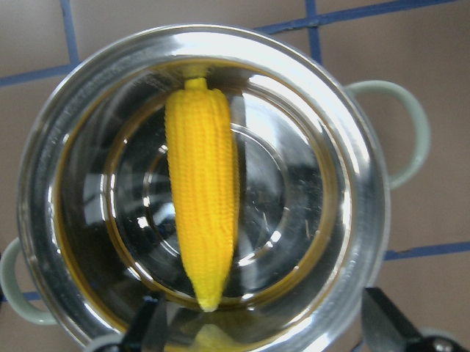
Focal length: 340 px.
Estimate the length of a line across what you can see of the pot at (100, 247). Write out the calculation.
Physical span ≈ 23.7 cm
Opposite edges: (30, 136), (379, 267)
Span in pixels = √((379 − 30)² + (267 − 136)²) = 373 px
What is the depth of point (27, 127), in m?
0.364
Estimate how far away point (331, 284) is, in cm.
22.2
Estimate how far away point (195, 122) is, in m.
0.249
